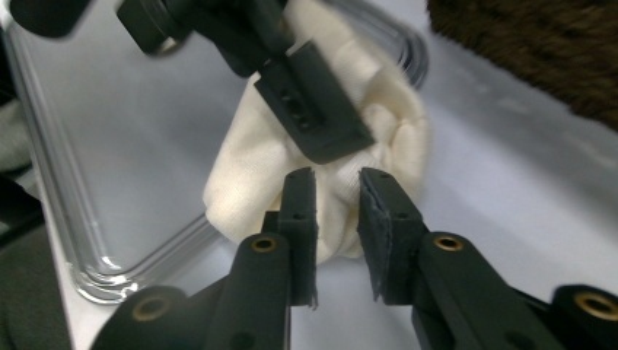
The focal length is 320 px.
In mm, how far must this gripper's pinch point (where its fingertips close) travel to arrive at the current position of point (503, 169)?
71

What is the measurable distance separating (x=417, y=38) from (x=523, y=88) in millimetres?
56

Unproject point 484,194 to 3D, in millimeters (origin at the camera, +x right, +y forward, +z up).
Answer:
(69, 123, -8)

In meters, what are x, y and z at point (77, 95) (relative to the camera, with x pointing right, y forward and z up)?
(-0.151, 0.207, 0.052)

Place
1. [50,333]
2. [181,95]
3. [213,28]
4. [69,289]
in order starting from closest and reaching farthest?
1. [213,28]
2. [69,289]
3. [181,95]
4. [50,333]

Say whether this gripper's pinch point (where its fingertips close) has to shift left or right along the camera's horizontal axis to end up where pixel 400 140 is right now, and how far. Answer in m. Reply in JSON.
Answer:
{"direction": "right", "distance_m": 0.019}

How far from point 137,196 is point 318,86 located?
0.120 meters

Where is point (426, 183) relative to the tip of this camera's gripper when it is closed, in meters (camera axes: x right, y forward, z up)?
(0.040, 0.018, 0.003)

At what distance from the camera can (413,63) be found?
15.6 cm

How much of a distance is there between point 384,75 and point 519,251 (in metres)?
0.079

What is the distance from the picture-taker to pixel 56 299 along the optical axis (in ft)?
0.840

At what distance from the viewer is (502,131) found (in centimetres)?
13.3

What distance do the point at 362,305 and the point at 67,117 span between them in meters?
0.209

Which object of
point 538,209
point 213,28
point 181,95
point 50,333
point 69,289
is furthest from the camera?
point 50,333

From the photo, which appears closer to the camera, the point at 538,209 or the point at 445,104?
the point at 538,209

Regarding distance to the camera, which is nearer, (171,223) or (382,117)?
(382,117)

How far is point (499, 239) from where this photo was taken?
115 mm

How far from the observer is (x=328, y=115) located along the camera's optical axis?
88 mm

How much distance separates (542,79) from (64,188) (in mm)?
238

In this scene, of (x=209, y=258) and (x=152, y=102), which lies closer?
(x=209, y=258)

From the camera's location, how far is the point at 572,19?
11.0cm

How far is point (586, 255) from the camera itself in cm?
10.6

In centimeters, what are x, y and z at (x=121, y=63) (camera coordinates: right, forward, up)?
(-12.5, 21.2, 7.5)

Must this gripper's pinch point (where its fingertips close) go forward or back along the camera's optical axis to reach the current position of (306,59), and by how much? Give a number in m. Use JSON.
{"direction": "back", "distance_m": 0.030}

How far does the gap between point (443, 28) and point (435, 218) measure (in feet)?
0.325

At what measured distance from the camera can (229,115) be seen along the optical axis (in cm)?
16.9

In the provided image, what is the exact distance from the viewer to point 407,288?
6.9cm
